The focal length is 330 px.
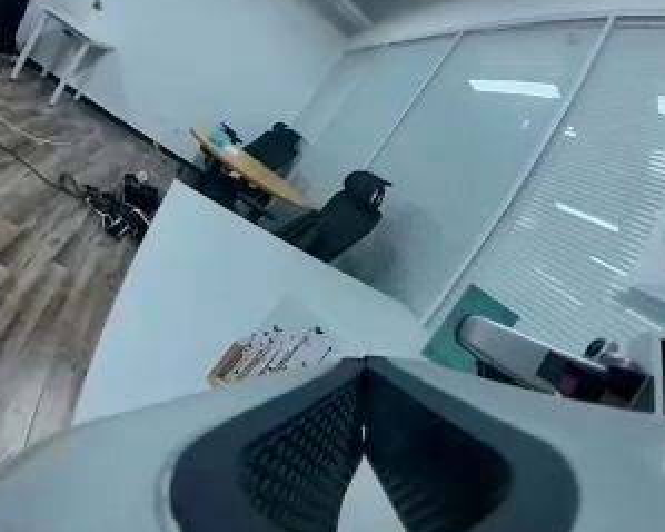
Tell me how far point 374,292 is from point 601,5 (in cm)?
180.9

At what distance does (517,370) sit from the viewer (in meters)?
0.20

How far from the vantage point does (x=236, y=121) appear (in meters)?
3.94

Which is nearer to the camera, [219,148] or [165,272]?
[165,272]

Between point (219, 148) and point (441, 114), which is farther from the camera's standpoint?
point (219, 148)

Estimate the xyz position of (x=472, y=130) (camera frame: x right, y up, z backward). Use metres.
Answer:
(0.718, 0.682, -1.523)

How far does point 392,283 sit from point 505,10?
1912 millimetres

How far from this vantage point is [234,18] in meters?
3.33

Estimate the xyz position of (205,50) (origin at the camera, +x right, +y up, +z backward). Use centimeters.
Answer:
(-160.3, 252.0, -341.8)

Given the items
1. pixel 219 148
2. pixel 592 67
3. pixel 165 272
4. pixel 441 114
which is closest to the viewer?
pixel 165 272

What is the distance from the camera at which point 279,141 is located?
3.66 m

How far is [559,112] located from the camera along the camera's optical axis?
1117 millimetres

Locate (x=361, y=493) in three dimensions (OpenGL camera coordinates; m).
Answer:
(0.029, -0.272, -0.376)

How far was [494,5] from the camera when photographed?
171.2 centimetres

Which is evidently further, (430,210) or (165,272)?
(430,210)

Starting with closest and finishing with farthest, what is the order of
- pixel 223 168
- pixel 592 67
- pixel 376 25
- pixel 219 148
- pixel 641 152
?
1. pixel 641 152
2. pixel 592 67
3. pixel 219 148
4. pixel 223 168
5. pixel 376 25

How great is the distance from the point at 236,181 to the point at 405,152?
126.7cm

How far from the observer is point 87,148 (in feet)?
8.41

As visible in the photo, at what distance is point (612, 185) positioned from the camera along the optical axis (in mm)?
882

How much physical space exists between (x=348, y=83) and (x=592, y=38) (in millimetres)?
2529

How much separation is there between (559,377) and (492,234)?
3.824 feet

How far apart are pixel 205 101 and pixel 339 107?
6.013ft

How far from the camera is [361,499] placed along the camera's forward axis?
14.39 inches
